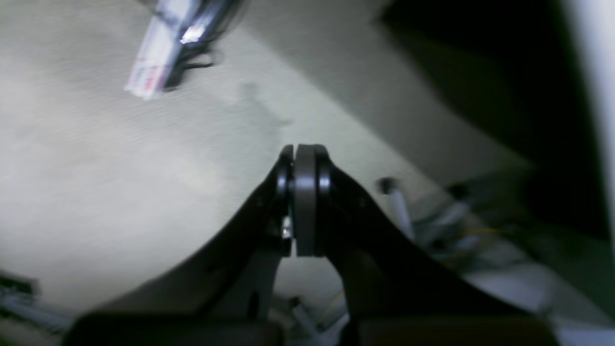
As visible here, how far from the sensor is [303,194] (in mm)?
85
